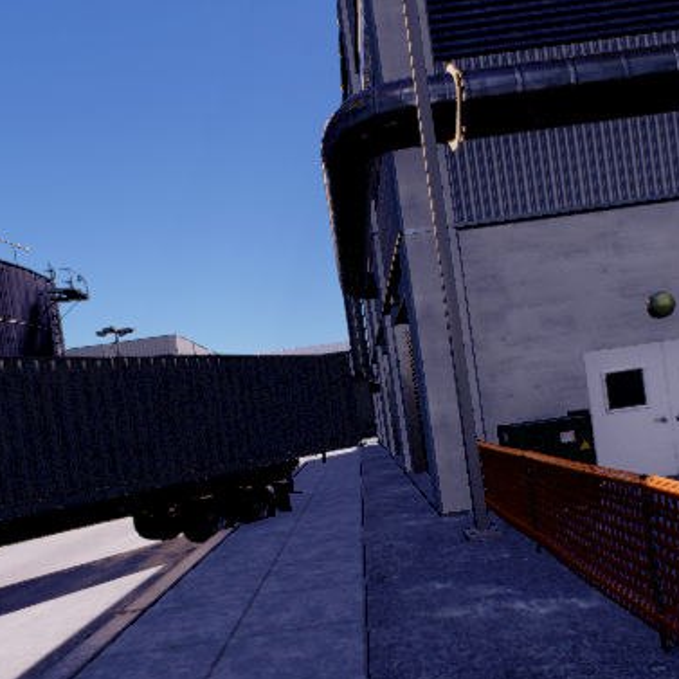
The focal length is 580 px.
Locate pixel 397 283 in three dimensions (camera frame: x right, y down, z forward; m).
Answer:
(1.44, -1.21, 14.27)

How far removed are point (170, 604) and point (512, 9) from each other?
11327mm

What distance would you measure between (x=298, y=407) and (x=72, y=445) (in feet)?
16.9

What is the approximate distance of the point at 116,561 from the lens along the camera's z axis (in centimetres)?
1092

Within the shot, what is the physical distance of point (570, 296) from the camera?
1051 centimetres

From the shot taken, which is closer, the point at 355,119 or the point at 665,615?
the point at 665,615

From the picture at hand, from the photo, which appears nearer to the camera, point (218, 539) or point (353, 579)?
point (353, 579)

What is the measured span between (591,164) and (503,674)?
956 centimetres

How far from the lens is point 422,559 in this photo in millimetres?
7229

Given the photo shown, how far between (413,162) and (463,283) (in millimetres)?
2290

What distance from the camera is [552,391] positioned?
10270 mm

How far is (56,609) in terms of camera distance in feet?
25.9

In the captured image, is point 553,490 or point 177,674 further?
point 553,490

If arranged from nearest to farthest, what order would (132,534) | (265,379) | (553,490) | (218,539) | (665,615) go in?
1. (665,615)
2. (553,490)
3. (218,539)
4. (265,379)
5. (132,534)

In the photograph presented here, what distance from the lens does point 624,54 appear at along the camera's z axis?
9.57 metres

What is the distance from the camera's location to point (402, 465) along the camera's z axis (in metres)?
18.6

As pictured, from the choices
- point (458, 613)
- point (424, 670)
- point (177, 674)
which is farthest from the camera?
point (458, 613)

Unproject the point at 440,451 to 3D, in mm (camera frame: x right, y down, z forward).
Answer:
(1819, 2047, 9989)

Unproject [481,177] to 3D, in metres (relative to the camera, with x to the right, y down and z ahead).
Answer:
(2.61, -2.80, 10.87)

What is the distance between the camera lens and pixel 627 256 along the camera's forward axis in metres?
10.6

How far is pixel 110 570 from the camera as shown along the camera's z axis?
10.1 meters

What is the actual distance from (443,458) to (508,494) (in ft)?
6.82

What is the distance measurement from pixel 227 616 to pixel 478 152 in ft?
29.2
